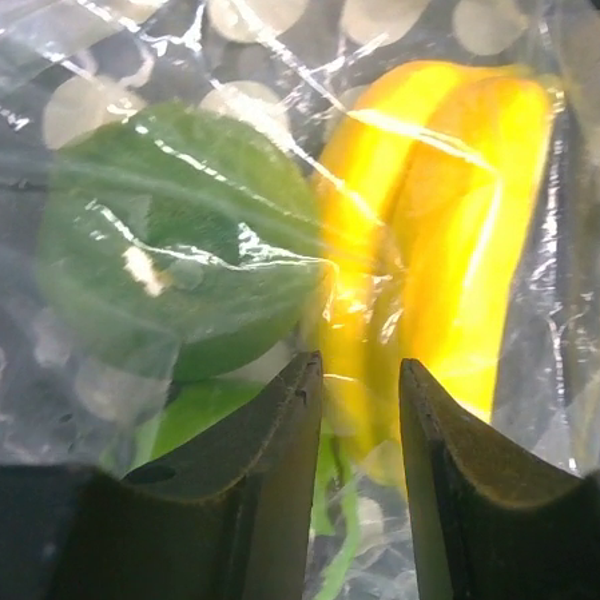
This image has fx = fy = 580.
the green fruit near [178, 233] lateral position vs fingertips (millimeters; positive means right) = -46
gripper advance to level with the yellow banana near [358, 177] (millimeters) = 41
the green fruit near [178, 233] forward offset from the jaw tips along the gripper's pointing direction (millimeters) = 26
